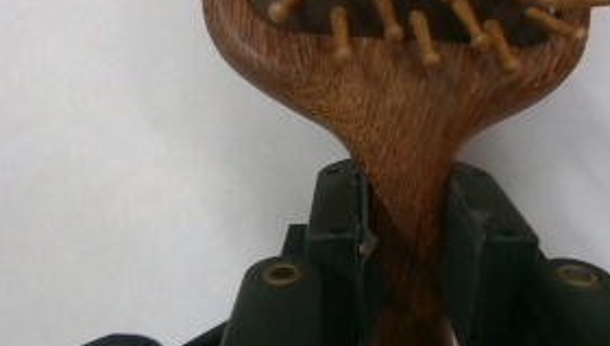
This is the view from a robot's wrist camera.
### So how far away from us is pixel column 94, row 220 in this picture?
141 millimeters

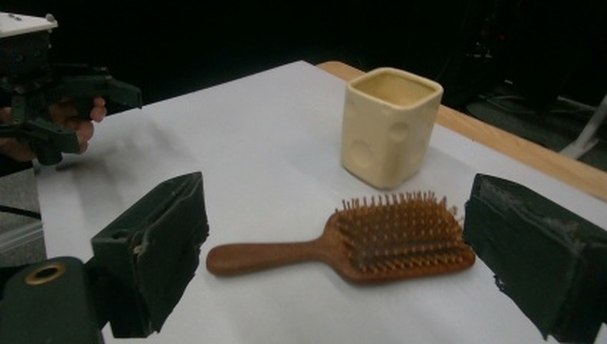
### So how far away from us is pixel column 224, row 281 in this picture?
273 millimeters

